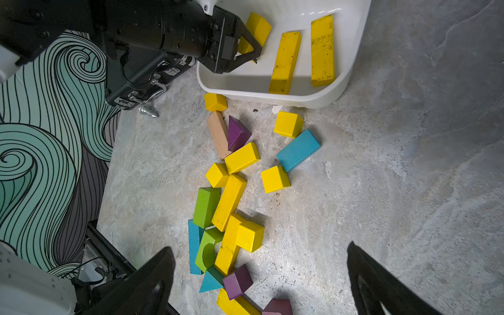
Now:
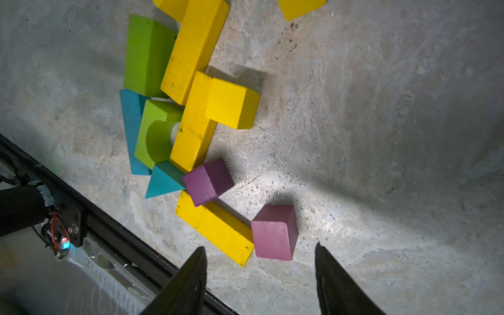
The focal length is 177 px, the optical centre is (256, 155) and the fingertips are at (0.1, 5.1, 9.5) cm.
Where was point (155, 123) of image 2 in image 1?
[208, 244]
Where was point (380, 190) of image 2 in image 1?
[335, 291]
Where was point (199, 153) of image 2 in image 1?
[232, 263]
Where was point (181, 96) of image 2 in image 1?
[222, 227]
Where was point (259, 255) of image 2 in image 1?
out of view
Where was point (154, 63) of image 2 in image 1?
[209, 210]
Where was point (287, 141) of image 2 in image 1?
[281, 256]
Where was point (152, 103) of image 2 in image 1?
[207, 232]
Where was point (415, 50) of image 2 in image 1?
[334, 212]
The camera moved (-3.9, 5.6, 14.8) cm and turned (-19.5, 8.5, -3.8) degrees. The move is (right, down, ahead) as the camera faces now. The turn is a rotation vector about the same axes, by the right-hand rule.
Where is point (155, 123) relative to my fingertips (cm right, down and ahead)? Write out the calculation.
Same point in image 1: (208, 244)
Lens distortion: small, but non-square pixels can throw off triangulation
Estimated depth ≈ 16.9 cm
Right of the camera ≈ -9.6 cm
Down from the camera ≈ -2.9 cm
From the fingertips = (right, down, depth) − fingertips = (-9.6, -2.9, 16.9) − (0.1, 5.1, 9.5) = (-9.7, -8.0, 7.4) cm
Would closing now pinch that exact spot? no
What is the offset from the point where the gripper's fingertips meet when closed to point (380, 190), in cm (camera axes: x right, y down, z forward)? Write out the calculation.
Same point in image 1: (335, 291)
Lens distortion: small
Without the rotation = (335, 291) rotated by (19.5, -8.5, 3.8) degrees = (290, 212)
Disparity in x = 290 − 380 = -90 px
Pixels from centre = 290 − 256 = 34 px
Depth = (focal length × move right − pixels from centre × move ahead) ÷ disparity = (177 × (-3.9) − 34 × 14.8) ÷ (-90) = (-690.3 − 503.2) ÷ (-90) = -1193.5 ÷ (-90) = 13.3 cm
Right of the camera = (x − centre x) × depth ÷ focal length = (380 − 256) × 13.3 ÷ 177 = 9.3 cm
Down from the camera = (y − centre y) × depth ÷ focal length = (190 − 155) × 13.3 ÷ 177 = 2.6 cm
From the fingertips = (right, down, depth) − fingertips = (9.3, 2.6, 13.3) − (0.1, 5.1, 9.5) = (9.2, -2.5, 3.8) cm
Would closing now pinch that exact spot? no
